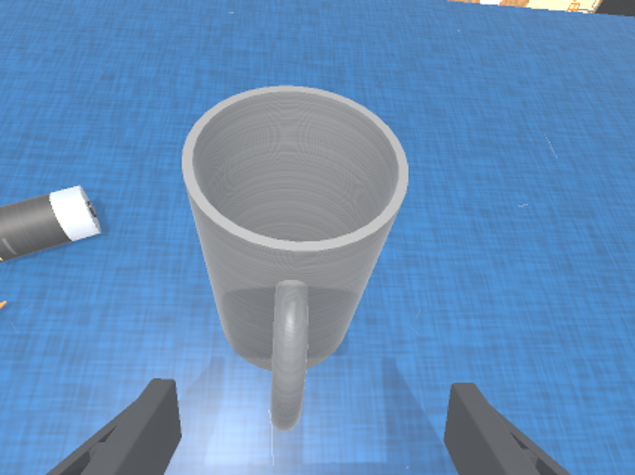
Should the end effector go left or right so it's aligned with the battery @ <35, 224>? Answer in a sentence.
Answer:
With respect to the fingers, the battery @ <35, 224> is located on the left.
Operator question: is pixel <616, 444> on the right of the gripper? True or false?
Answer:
true
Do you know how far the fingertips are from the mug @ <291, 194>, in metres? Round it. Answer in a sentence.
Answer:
The Euclidean distance from the gripper fingertips to the mug @ <291, 194> is 0.10 m.
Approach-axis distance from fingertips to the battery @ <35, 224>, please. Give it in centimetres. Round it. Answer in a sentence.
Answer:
Moving straight along its axis, the tool tip reaches the level of the battery @ <35, 224> after 10 cm.
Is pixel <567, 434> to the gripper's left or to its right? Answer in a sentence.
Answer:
Aligning the TCP with pixel <567, 434> requires a shift to the right.
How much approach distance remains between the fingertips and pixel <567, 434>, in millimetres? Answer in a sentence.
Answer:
The approach-axis offset between the TCP and pixel <567, 434> is 68 mm.
